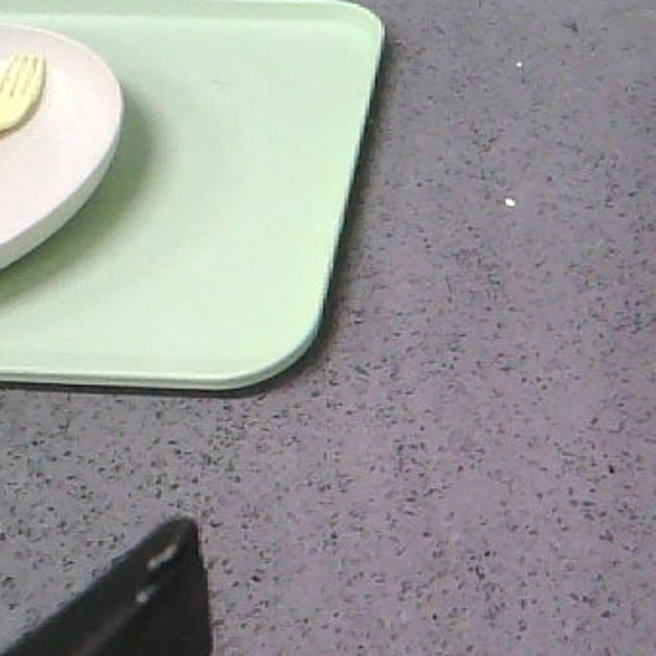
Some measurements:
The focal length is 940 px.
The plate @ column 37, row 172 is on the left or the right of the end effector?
My answer: left.
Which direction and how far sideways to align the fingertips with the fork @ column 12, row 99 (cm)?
21.9 cm to the left to line up with the fork @ column 12, row 99.
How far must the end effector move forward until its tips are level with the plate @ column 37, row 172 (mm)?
Approximately 333 mm.
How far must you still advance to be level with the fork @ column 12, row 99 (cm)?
37.5 cm along the approach axis.
